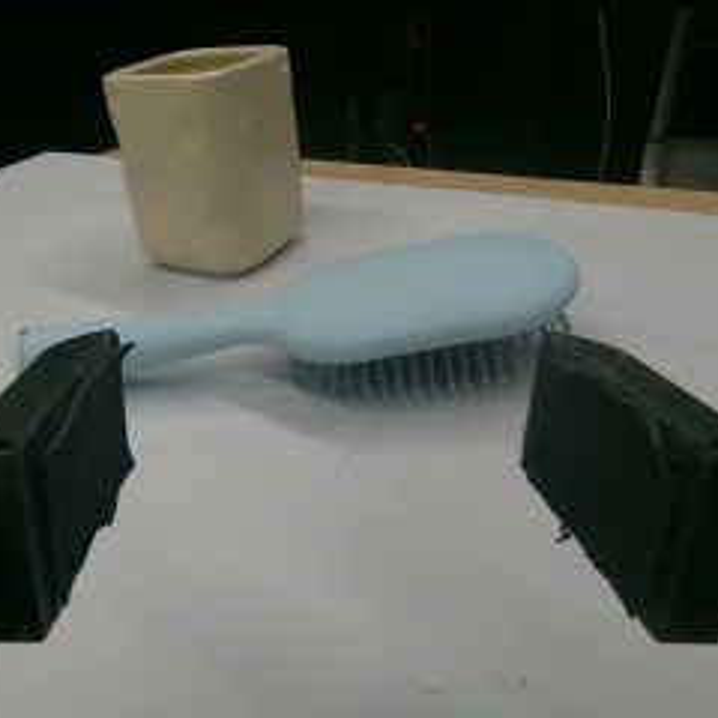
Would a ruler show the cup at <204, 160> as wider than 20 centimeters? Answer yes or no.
No
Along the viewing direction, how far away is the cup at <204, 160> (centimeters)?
31.9 centimeters
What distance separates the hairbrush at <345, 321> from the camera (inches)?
9.2 inches
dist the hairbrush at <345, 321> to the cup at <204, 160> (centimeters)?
13.4 centimeters
